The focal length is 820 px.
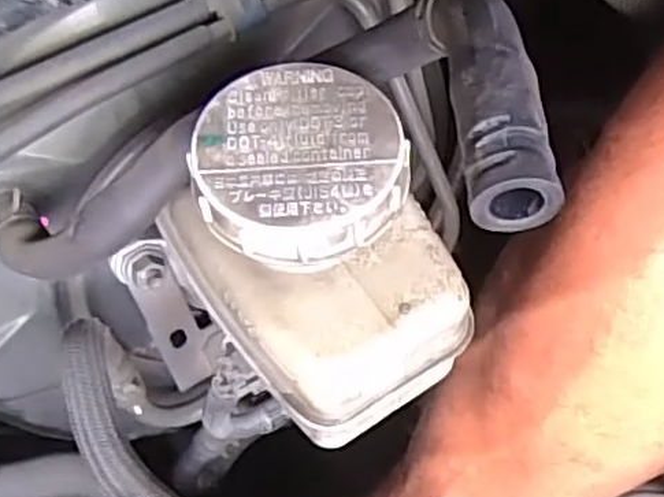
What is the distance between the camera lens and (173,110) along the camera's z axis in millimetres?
300

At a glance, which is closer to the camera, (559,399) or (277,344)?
(277,344)

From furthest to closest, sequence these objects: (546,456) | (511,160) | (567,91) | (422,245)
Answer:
(567,91) > (546,456) > (422,245) > (511,160)

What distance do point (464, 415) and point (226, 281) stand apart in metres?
0.110

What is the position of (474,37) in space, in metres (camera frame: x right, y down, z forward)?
(0.028, -0.042, 0.163)

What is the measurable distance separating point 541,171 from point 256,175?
8.1 cm

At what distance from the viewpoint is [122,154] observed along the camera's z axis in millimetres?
298

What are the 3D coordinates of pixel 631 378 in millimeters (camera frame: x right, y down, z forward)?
(83, 36, 228)

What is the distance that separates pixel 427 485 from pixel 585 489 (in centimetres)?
6.4

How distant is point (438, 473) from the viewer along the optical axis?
30.4 cm

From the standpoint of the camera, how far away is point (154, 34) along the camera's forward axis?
267 millimetres

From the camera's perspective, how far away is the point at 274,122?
210 millimetres

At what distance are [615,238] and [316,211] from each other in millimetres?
79

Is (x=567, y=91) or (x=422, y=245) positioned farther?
(x=567, y=91)

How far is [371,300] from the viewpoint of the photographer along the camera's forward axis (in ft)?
0.721

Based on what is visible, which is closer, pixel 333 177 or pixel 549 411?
pixel 333 177

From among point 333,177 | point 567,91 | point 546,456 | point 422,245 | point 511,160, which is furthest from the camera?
point 567,91

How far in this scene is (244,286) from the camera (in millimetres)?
224

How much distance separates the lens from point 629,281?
212 mm

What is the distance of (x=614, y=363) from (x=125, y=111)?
0.599ft

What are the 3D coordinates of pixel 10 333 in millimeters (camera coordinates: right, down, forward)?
(-124, 33, 315)

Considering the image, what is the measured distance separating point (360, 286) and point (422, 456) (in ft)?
0.375

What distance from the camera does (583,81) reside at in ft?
1.242
